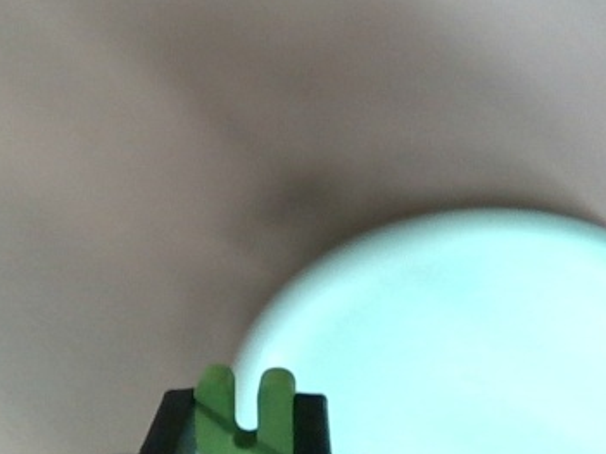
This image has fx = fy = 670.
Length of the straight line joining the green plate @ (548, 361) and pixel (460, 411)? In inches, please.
Approximately 1.6 inches
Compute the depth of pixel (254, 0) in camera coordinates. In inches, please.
Approximately 9.0 inches
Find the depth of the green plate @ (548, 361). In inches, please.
Approximately 10.7 inches
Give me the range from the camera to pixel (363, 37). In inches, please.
Approximately 9.0 inches
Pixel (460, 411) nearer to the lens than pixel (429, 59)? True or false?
False
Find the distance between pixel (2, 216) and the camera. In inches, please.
Approximately 10.6 inches
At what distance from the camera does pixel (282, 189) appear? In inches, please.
Approximately 10.0 inches
